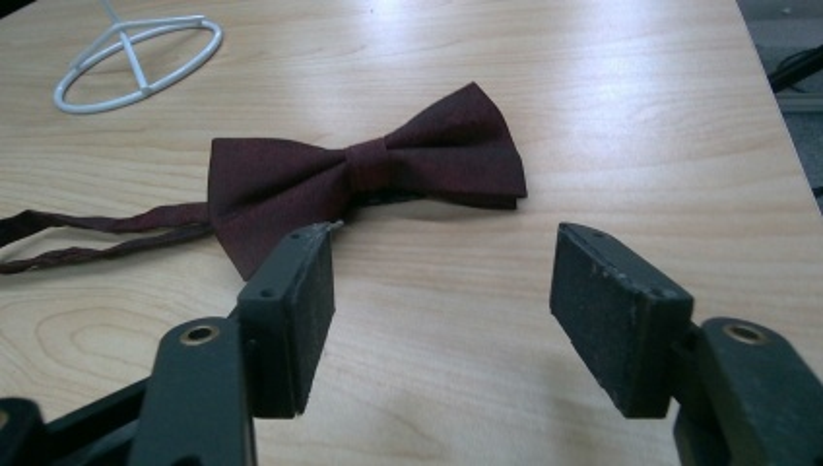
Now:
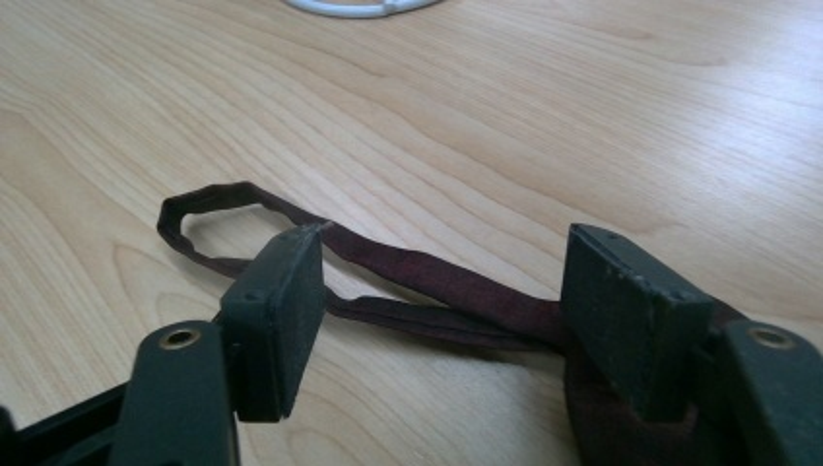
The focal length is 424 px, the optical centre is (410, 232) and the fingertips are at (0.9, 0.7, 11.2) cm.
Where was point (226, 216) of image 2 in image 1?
[25, 245]
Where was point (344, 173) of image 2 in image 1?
[116, 191]
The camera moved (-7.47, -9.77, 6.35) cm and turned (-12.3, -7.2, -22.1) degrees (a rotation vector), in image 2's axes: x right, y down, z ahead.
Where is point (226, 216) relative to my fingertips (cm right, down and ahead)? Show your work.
Same point in image 1: (25, 245)
Lens distortion: small
Without the rotation = (25, 245) rotated by (12.3, 7.2, 22.1) degrees = (134, 28)
Parallax in y = 28 − 216 = -188 px
Pixels from centre = 28 − 232 = -204 px
Depth = (focal length × move down − pixels from centre × move ahead) ÷ parallax = (424 × (-9.77) − (-204) × 6.35) ÷ (-188) = (-4142.48 − (-1295.4)) ÷ (-188) = -2847.08 ÷ (-188) = 15.1 cm
Right of the camera = (x − centre x) × depth ÷ focal length = (226 − 410) × 15.1 ÷ 424 = -6.6 cm
Down from the camera = (y − centre y) × depth ÷ focal length = (216 − 232) × 15.1 ÷ 424 = -0.6 cm
Offset = (right, down, depth) − fingertips = (-6.6, -0.6, 15.1) − (0.9, 0.7, 11.2) = (-7.5, -1.3, 3.9) cm
Between the fingers? no
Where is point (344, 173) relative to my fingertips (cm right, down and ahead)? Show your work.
Same point in image 1: (116, 191)
Lens distortion: small
Without the rotation = (116, 191) rotated by (12.3, 7.2, 22.1) degrees = (224, 5)
Parallax in y = 5 − 173 = -168 px
Pixels from centre = 5 − 232 = -227 px
Depth = (focal length × move down − pixels from centre × move ahead) ÷ parallax = (424 × (-9.77) − (-227) × 6.35) ÷ (-168) = (-4142.48 − (-1441.45)) ÷ (-168) = -2701.03 ÷ (-168) = 16.1 cm
Right of the camera = (x − centre x) × depth ÷ focal length = (344 − 410) × 16.1 ÷ 424 = -2.5 cm
Down from the camera = (y − centre y) × depth ÷ focal length = (173 − 232) × 16.1 ÷ 424 = -2.2 cm
Offset = (right, down, depth) − fingertips = (-2.5, -2.2, 16.1) − (0.9, 0.7, 11.2) = (-3.4, -2.9, 4.9) cm
Between the fingers? no
